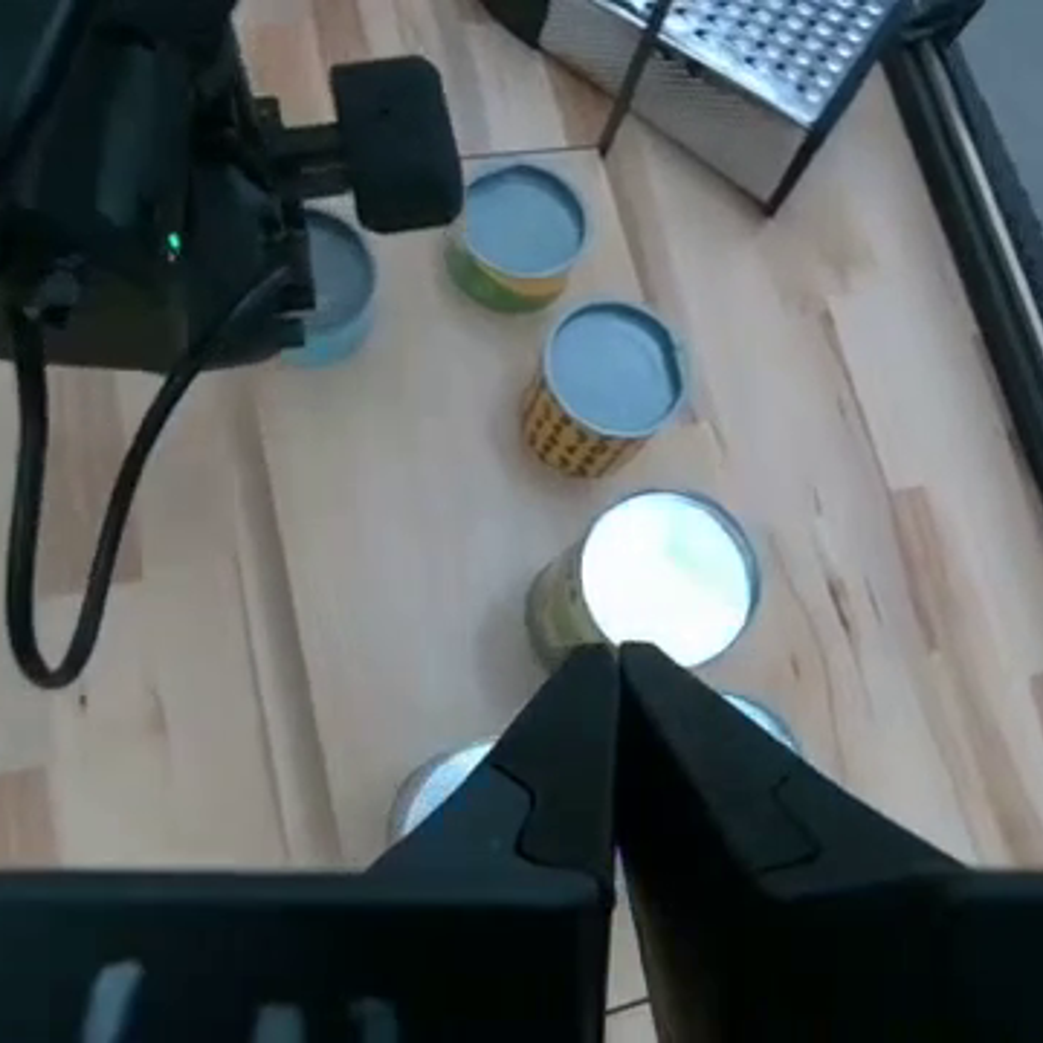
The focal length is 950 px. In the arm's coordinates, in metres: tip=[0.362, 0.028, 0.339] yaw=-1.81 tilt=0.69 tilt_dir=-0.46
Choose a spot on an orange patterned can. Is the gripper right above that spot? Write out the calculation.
Orange patterned can: pixel (606, 392)
Spot straight below the gripper: (420, 788)
Offset right in the image ≈ 0.067 m
Offset up in the image ≈ 0.159 m
Image right, in the arm's axes = (cos(yaw), sin(yaw)) = (cos(-1.81), sin(-1.81)) = (-0.237, -0.972)
Image up, in the arm's axes = (-sin(yaw), cos(yaw)) = (0.972, -0.237)
Move = offset right × image right + offset up × image up = 0.067 × (-0.237, -0.972) + 0.159 × (0.972, -0.237) = (0.139, -0.103) m
Goal = tip + move = (0.362, 0.028) + (0.139, -0.103) = (0.501, -0.075) m
Length of the move = √(0.139² + (-0.103)²) = 0.173 m
Lined up (within 0.02 m)? 0.173 ≥ 0.02, so no
